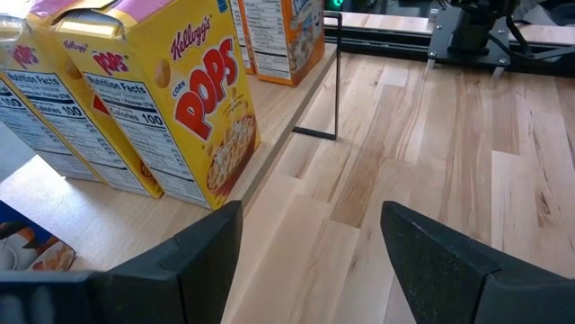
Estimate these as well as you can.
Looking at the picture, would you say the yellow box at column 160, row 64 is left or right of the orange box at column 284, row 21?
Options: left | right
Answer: left
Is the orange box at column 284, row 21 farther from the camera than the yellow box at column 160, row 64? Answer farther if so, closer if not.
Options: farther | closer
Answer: farther
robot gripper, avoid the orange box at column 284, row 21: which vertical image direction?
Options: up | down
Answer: down
